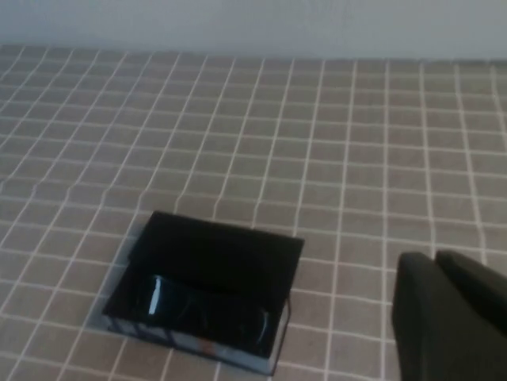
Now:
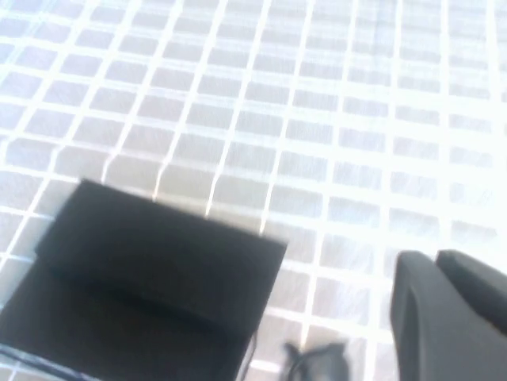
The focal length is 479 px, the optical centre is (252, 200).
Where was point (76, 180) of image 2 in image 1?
[153, 212]
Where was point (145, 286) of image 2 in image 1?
[207, 276]
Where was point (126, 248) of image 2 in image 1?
[192, 251]
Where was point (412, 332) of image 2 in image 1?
on the gripper
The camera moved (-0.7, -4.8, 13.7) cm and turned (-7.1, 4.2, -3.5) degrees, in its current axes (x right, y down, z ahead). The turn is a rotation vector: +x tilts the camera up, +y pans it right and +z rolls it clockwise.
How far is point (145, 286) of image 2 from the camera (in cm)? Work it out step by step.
Match in image 1: (207, 276)
Lens distortion: small
Corrected for the turn = (207, 276) rotated by (7.1, -4.2, 3.5) degrees = (169, 213)
Shift in y = 213 − 286 = -73 px
Pixels from centre = 213 − 200 = 13 px
Depth = (focal length × move down − pixels from centre × move ahead) ÷ shift = (479 × (-4.8) − 13 × 13.7) ÷ (-73) = (-2299.2 − 178.1) ÷ (-73) = -2477.3 ÷ (-73) = 33.9 cm
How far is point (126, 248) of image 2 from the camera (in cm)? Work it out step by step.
Match in image 1: (192, 251)
Lens distortion: small
Corrected for the turn = (192, 251) rotated by (7.1, -4.2, 3.5) degrees = (155, 187)
Shift in y = 187 − 248 = -61 px
Pixels from centre = 187 − 200 = -13 px
Depth = (focal length × move down − pixels from centre × move ahead) ÷ shift = (479 × (-4.8) − (-13) × 13.7) ÷ (-61) = (-2299.2 − (-178.1)) ÷ (-61) = -2121.1 ÷ (-61) = 34.8 cm
